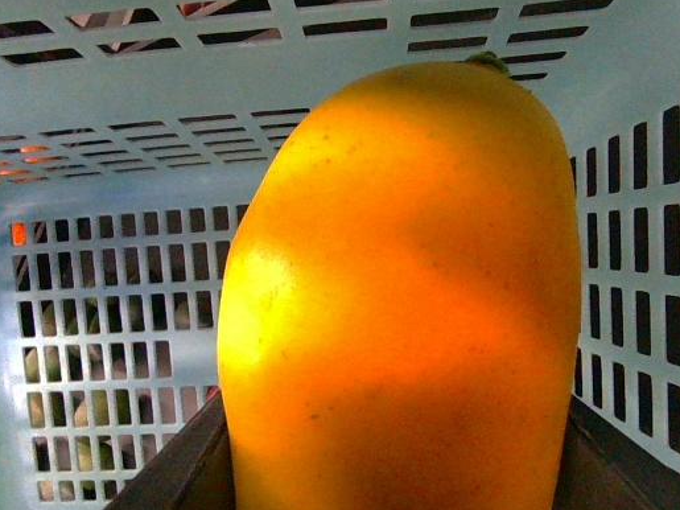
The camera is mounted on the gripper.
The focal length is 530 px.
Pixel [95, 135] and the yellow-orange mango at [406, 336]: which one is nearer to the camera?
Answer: yellow-orange mango at [406, 336]
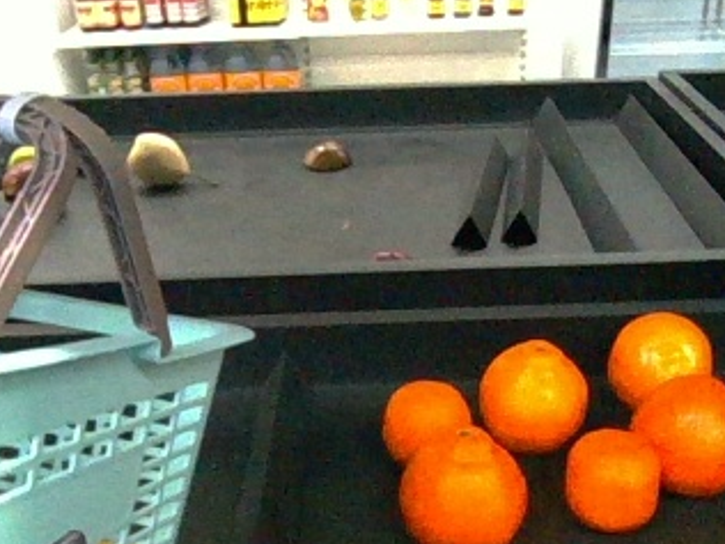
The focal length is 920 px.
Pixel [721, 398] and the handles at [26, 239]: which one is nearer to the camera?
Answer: handles at [26, 239]
